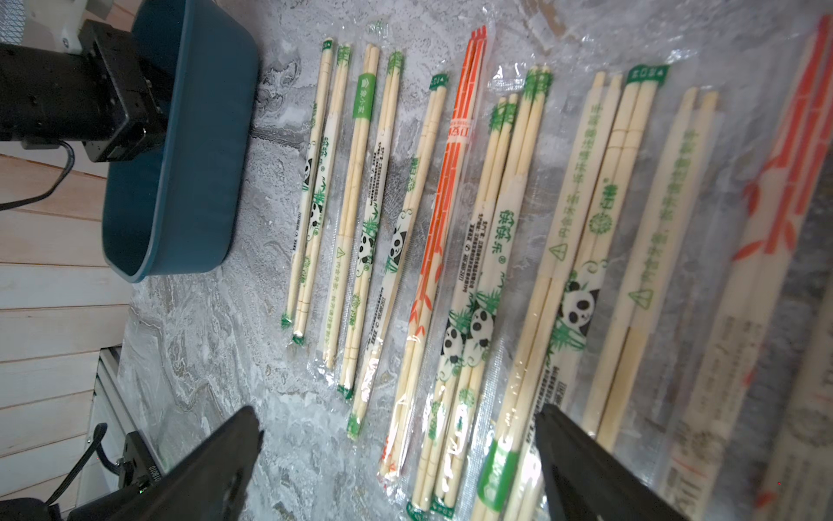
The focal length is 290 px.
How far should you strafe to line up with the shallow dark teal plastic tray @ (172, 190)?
Should be 17.9cm left.

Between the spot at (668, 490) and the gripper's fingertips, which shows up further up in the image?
In the image, the gripper's fingertips appear further up.

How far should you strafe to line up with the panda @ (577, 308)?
Should be 7.0cm right.

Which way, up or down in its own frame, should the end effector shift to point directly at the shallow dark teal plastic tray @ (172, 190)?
Move up.

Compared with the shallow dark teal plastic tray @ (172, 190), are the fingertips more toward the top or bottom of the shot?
The fingertips are closer to the bottom edge than the shallow dark teal plastic tray @ (172, 190).

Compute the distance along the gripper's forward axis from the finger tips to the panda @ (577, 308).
Approximately 3.5cm.

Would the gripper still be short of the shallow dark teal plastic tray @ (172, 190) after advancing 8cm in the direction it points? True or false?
True

